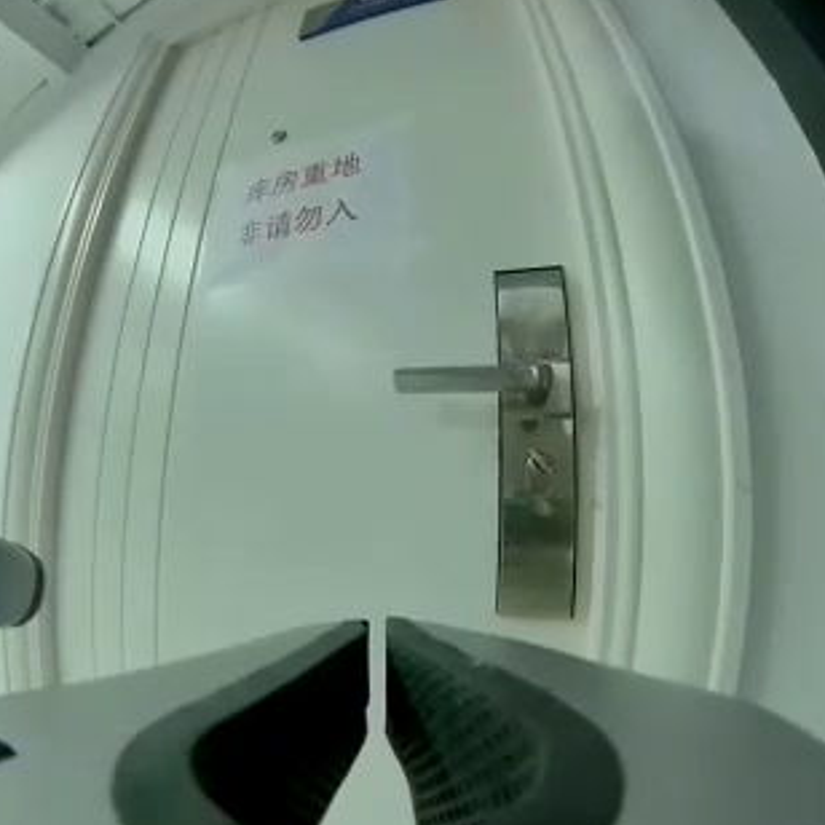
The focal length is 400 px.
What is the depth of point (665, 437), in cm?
28.4
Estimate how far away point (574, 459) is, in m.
0.340
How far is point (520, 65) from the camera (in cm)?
41.8
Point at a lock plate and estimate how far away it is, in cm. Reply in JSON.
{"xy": [529, 448], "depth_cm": 35.5}
